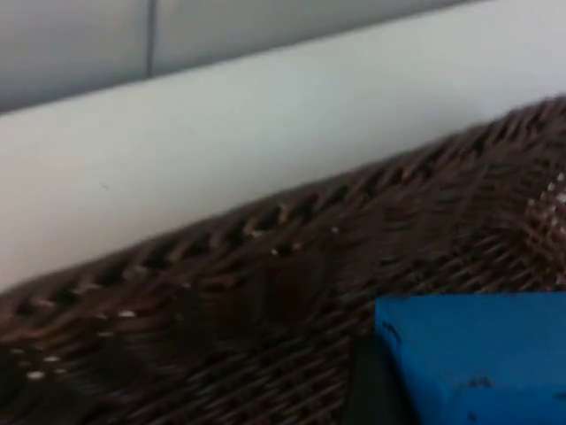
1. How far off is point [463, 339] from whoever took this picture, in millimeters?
~90 millimeters
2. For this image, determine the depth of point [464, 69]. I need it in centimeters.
~29.3 centimeters
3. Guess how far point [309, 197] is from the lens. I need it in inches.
~6.4 inches
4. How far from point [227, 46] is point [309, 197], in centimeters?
~16.3 centimeters
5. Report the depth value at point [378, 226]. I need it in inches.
~7.4 inches
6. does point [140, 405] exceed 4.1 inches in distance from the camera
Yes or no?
Yes
